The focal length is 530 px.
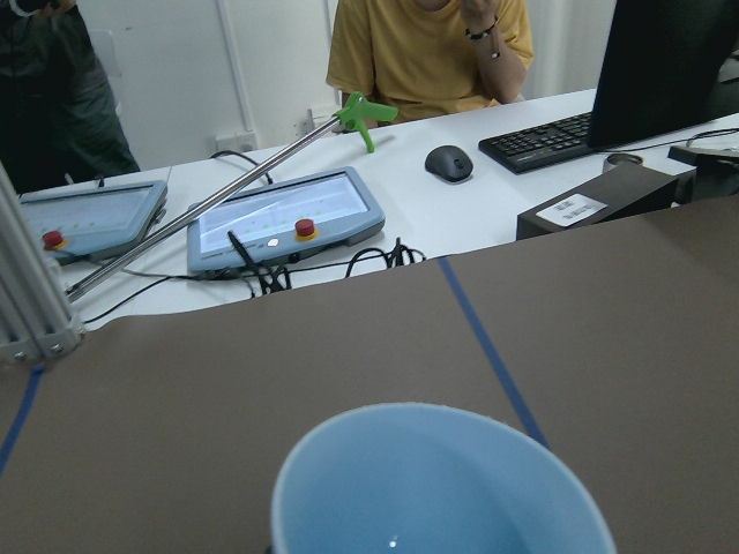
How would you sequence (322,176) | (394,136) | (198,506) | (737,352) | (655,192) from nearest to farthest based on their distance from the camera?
(198,506), (737,352), (655,192), (322,176), (394,136)

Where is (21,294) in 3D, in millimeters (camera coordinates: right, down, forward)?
(-331, 19, 504)

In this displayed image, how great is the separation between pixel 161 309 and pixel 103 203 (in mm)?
350

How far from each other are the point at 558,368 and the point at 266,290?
0.40 metres

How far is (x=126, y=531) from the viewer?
363 millimetres

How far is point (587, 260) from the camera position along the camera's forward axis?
1.965 ft

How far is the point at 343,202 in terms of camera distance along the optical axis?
2.825 feet

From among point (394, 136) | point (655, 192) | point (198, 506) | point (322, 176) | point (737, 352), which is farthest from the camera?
point (394, 136)

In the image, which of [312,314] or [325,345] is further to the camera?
[312,314]

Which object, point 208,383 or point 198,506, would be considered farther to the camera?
point 208,383

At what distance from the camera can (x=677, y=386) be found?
0.42m

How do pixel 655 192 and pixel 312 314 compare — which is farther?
pixel 655 192

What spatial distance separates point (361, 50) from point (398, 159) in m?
0.29

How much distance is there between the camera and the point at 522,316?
20.56 inches

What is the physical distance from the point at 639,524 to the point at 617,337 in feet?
0.63

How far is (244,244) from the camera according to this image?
0.78 meters

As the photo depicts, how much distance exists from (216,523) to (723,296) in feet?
1.62

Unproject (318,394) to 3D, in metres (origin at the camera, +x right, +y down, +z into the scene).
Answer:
(-0.044, 0.103, 0.459)

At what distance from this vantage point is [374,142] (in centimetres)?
114.6

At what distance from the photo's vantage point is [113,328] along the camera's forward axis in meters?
0.58

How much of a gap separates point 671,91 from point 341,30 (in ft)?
2.31

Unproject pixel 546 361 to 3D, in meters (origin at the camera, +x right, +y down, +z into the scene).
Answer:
(0.153, 0.075, 0.462)

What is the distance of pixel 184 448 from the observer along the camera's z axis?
423 millimetres
